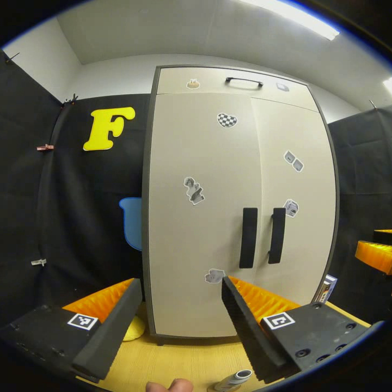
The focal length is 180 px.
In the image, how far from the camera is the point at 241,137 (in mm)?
391

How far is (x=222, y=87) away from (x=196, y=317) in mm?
715

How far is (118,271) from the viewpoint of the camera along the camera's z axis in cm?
80.8

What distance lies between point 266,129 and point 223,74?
0.254 m

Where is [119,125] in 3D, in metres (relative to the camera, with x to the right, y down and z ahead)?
(-0.433, -0.464, 0.863)

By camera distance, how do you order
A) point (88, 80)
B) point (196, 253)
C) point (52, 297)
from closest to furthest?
point (196, 253) < point (52, 297) < point (88, 80)

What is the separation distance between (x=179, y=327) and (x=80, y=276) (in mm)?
747

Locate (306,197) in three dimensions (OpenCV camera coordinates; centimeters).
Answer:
(28.4, 0.4, 38.3)

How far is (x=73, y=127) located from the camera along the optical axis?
77.7cm

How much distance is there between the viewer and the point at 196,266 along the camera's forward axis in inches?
14.10

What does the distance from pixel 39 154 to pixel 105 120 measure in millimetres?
452

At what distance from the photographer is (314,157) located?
395 millimetres

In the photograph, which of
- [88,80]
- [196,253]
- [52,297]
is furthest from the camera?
[88,80]

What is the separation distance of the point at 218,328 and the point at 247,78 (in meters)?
0.840

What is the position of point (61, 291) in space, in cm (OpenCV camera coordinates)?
(-78.7, 65.6, 65.3)

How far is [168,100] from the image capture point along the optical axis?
0.403 metres

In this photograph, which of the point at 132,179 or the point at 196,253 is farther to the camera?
the point at 132,179

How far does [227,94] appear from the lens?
40.8 centimetres

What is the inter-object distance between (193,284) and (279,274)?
0.712ft

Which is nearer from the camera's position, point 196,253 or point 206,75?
point 196,253

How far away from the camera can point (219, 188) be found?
1.229 feet

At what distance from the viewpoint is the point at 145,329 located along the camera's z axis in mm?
502

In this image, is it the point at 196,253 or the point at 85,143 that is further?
the point at 85,143
